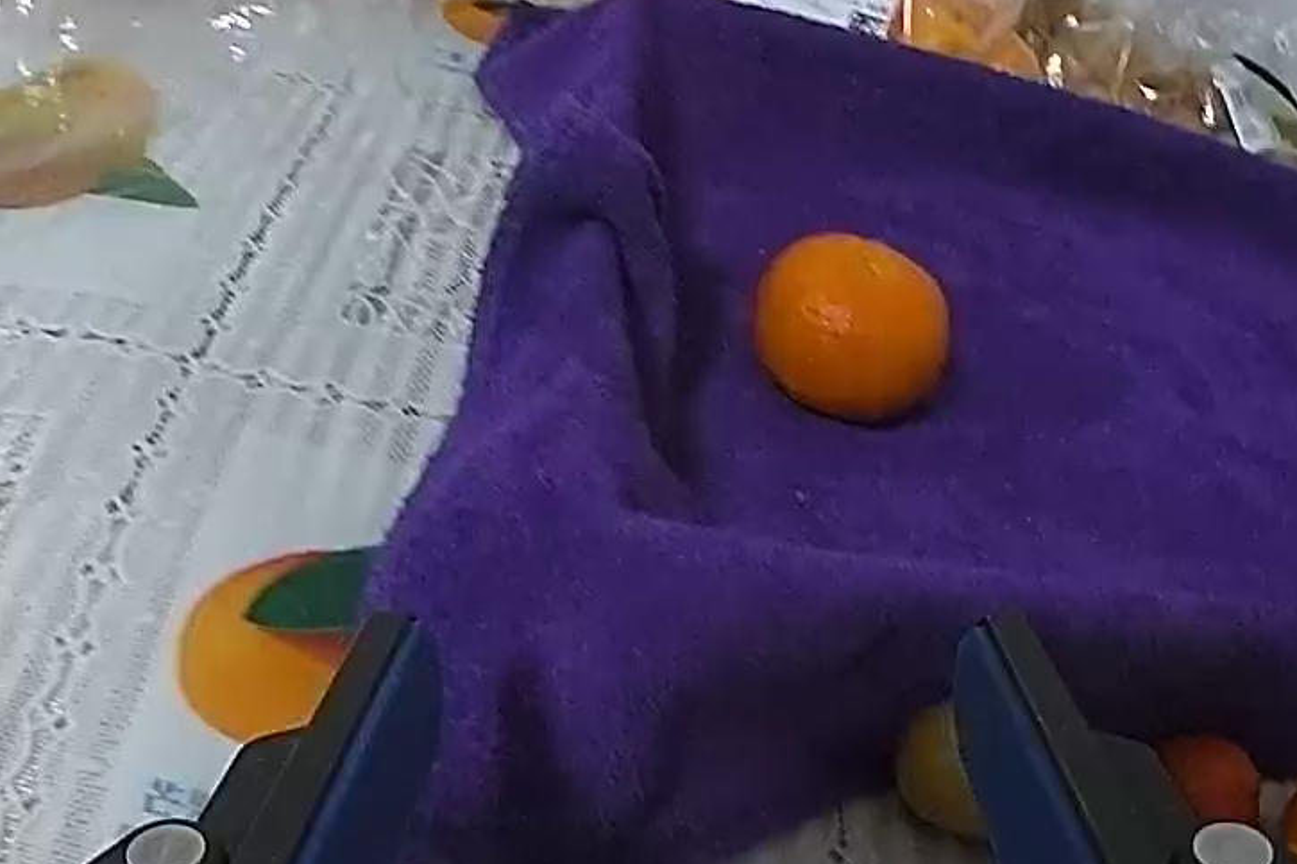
Input: Would a person carrying the purple cloth near (1208, 433) over to the small orange fruit near (850, 319) have to move it toward the right or the left side of the photo?
Output: left
Input: Is the width of the small orange fruit near (850, 319) small enough for fingers that open to 2 cm? True or false?
Output: false
